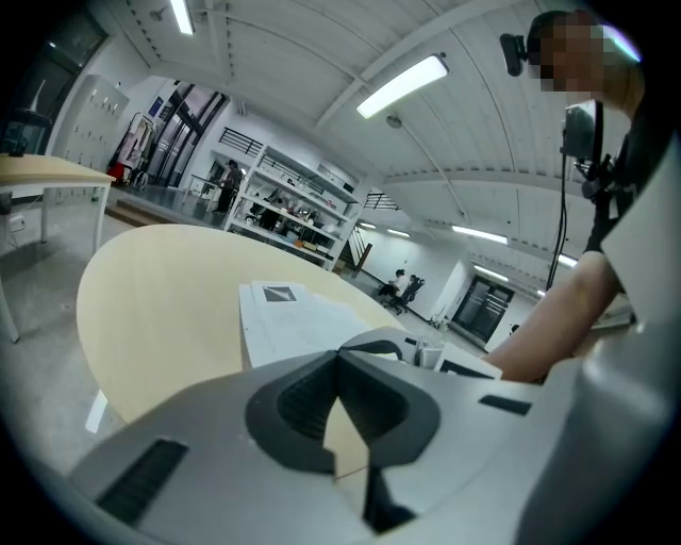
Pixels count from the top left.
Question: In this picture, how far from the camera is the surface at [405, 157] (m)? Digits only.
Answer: 2.383

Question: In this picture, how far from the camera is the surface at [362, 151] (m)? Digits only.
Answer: 2.845

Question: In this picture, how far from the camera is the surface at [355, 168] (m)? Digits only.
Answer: 3.181

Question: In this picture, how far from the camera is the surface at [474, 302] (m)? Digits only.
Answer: 4.982

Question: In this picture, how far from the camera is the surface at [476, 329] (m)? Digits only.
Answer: 4.776

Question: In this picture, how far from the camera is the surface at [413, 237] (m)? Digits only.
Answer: 5.361

